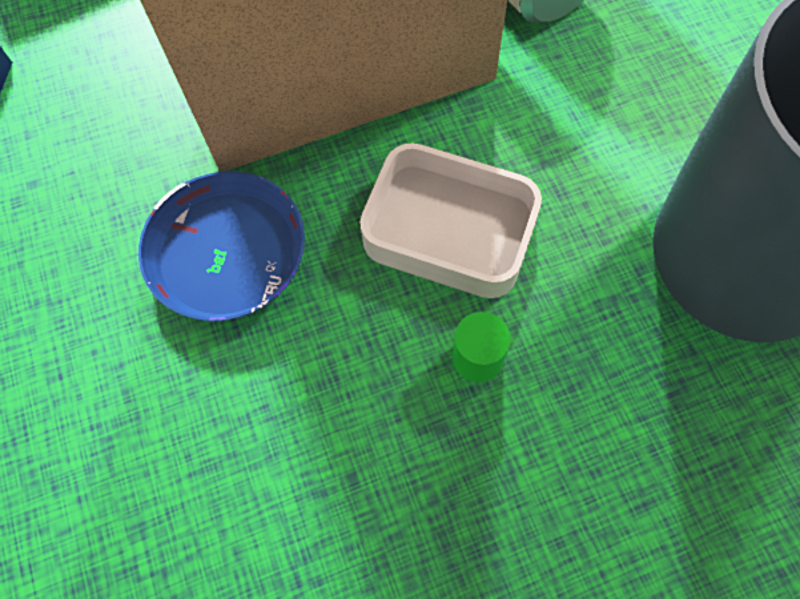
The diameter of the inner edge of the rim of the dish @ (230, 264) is 72 millimetres.
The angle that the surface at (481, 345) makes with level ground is 0 degrees.
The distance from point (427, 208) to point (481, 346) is 83 millimetres.
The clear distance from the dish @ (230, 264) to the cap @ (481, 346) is 77 millimetres.
